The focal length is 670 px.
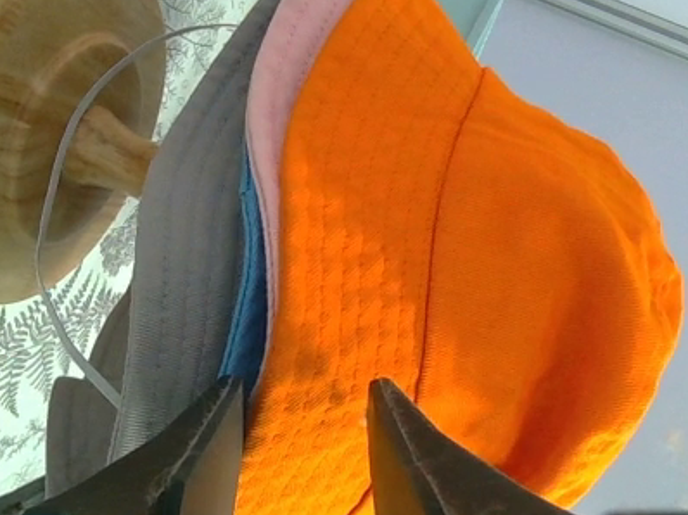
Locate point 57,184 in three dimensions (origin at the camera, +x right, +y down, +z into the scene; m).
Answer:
(-0.118, -0.030, 0.273)

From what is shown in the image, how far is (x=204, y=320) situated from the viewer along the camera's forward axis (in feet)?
0.530

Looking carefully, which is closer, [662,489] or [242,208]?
[242,208]

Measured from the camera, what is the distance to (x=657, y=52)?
93.2 cm

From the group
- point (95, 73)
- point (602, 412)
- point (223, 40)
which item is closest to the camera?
point (602, 412)

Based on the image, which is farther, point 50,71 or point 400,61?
point 50,71

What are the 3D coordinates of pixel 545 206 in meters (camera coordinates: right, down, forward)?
(0.059, -0.015, 0.199)

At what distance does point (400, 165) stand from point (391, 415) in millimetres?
90

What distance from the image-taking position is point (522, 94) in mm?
946

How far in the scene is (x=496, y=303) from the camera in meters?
0.195

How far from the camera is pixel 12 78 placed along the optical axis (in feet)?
0.758

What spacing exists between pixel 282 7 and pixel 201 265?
6.7cm

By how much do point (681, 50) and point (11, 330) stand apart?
0.899 meters

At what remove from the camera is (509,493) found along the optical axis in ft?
0.270

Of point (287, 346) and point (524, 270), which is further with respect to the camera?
point (524, 270)

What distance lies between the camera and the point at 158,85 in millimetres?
328

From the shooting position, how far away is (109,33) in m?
0.275

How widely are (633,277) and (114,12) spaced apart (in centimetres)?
21.9

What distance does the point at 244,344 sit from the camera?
6.18 inches

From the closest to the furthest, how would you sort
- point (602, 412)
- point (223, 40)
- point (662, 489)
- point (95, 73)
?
point (602, 412) → point (95, 73) → point (223, 40) → point (662, 489)

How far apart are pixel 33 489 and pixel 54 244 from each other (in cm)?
25.7

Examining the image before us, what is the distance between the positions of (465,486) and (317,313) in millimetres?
84

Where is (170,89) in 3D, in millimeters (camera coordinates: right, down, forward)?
(-105, -101, 406)
